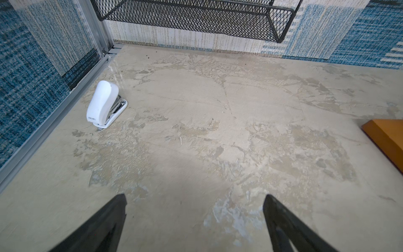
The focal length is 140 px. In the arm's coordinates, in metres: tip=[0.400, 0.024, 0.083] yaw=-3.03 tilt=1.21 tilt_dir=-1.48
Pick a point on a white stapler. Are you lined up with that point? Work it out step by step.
White stapler: pixel (104, 104)
Spot straight below the gripper: (191, 222)
Error right in the image ≈ -0.122 m
Error up in the image ≈ 0.121 m
Image right, in the arm's axes = (cos(yaw), sin(yaw)) = (cos(-3.03), sin(-3.03)) = (-0.994, -0.111)
Image up, in the arm's axes = (-sin(yaw), cos(yaw)) = (0.111, -0.994)
Move = error right · image right + error up · image up = -0.122 · (-0.994, -0.111) + 0.121 · (0.111, -0.994) = (0.135, -0.107) m
Goal = tip + move = (0.400, 0.024) + (0.135, -0.107) = (0.535, -0.083) m
Length of the move = √(0.135² + (-0.107)²) = 0.172 m
Lined up (within 0.02 m)? 0.172 ≥ 0.02, so no
